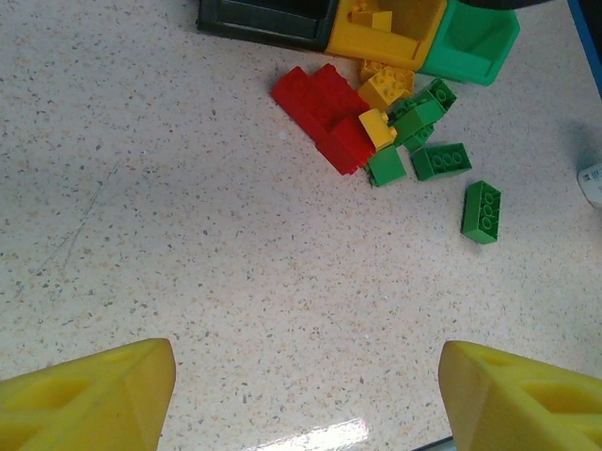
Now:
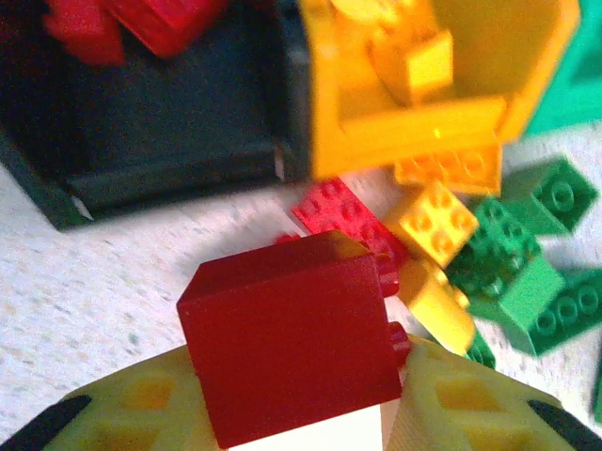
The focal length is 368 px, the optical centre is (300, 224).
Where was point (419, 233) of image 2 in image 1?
[378, 86]
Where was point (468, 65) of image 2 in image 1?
[398, 34]
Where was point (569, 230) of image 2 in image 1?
[446, 110]
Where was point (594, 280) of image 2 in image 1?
[458, 150]
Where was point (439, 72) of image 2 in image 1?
[385, 31]
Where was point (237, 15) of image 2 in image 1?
out of view
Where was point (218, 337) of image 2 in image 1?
moved
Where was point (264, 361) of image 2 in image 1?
moved
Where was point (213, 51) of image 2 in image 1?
out of view
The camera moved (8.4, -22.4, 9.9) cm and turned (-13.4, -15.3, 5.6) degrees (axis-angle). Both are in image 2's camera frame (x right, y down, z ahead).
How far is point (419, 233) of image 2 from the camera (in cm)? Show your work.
Same point in image 1: (378, 86)
Lens distortion: small
Without the rotation = (378, 86) rotated by (13.4, 15.3, -5.6) degrees = (487, -61)
Disparity in y = -61 - 233 = -294 px
Pixels from centre = -61 - 224 = -285 px
Depth = (focal length * move down - pixels from centre * move ahead) / disparity = (368 * (-22.4) - (-285) * 9.9) / (-294) = (-8243.2 - (-2821.5)) / (-294) = -5421.7 / (-294) = 18.4 cm
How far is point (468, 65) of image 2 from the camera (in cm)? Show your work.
Same point in image 1: (398, 34)
Lens distortion: small
Without the rotation = (398, 34) rotated by (13.4, 15.3, -5.6) degrees = (515, -146)
Disparity in y = -146 - 65 = -211 px
Pixels from centre = -146 - 224 = -370 px
Depth = (focal length * move down - pixels from centre * move ahead) / disparity = (368 * (-22.4) - (-370) * 9.9) / (-211) = (-8243.2 - (-3663)) / (-211) = -4580.2 / (-211) = 21.7 cm
